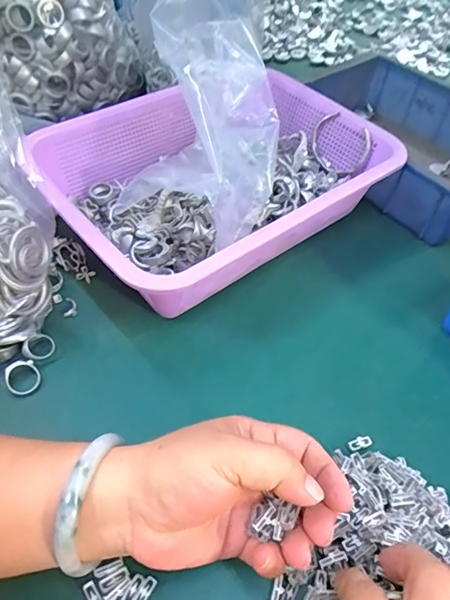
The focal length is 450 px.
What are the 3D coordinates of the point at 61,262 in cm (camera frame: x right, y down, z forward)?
(-14.5, -3.3, 40.3)

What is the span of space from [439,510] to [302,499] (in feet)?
0.398

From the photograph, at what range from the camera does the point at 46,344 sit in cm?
35.0

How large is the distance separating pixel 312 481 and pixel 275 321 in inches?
7.06

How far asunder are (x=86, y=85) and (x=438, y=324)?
1.446 feet

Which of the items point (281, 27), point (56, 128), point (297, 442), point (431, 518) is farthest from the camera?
point (281, 27)

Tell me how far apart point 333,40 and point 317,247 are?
0.486m

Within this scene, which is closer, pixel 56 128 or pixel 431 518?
pixel 431 518

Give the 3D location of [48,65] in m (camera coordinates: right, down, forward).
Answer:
(-0.184, -0.245, 0.473)

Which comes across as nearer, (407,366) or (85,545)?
(85,545)

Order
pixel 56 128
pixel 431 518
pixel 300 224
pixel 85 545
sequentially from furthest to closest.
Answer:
pixel 56 128
pixel 300 224
pixel 431 518
pixel 85 545

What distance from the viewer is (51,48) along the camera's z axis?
45.9cm

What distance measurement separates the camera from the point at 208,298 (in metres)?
0.392

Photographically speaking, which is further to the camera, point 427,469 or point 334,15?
point 334,15

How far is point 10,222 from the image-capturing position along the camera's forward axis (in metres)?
0.325

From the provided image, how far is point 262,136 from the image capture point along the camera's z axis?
0.451m

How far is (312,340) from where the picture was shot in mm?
377

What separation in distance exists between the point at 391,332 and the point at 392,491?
5.57 inches

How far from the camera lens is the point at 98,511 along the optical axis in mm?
216

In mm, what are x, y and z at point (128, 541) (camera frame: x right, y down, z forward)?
(-46, 116, 218)

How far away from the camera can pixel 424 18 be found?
80.7 centimetres

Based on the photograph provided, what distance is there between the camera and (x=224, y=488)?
8.22 inches

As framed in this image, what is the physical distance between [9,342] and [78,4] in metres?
0.352
